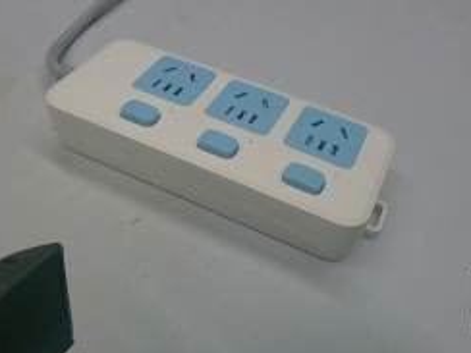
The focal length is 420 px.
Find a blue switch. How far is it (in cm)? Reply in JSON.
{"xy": [139, 112], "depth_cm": 19.9}
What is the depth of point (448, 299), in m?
0.187
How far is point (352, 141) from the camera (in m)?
0.202
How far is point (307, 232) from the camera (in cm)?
18.5
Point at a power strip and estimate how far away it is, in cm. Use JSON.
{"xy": [271, 159], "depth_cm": 19.0}
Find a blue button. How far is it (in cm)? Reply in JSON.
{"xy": [302, 178], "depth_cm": 18.1}
